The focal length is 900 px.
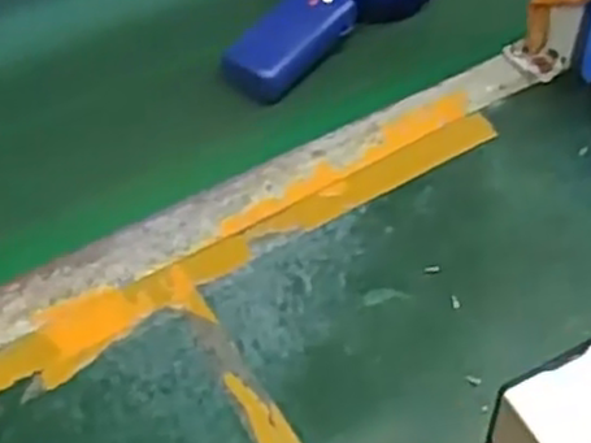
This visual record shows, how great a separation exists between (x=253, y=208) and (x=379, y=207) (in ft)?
0.229

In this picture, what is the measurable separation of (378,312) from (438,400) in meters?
0.056

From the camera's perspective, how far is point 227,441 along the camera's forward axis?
415mm

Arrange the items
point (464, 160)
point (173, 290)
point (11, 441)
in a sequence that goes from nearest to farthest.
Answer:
point (11, 441), point (173, 290), point (464, 160)

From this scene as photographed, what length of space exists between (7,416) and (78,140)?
0.199 m

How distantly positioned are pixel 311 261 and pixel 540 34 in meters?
0.215

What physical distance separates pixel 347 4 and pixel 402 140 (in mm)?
107

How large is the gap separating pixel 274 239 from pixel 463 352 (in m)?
0.117

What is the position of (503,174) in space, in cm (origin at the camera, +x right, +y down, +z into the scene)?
(11.6, -2.6, 50.4)

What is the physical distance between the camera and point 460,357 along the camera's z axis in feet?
1.428

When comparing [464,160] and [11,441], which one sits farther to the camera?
[464,160]

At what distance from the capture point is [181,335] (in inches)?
17.68

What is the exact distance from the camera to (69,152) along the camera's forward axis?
1.845 ft

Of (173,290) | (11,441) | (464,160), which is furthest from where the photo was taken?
(464,160)

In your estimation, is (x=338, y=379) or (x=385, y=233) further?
(x=385, y=233)

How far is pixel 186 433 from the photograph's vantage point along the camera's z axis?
418mm

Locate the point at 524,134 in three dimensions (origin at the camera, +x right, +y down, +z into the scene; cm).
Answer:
(13.2, -5.0, 52.0)

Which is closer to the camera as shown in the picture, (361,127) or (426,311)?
(426,311)

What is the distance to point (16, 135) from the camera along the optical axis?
551 millimetres

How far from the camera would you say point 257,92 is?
1.817 ft

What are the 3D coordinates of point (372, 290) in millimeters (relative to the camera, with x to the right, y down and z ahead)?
(39, 35, 463)

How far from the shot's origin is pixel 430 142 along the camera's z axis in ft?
1.718

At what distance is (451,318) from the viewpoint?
449 millimetres
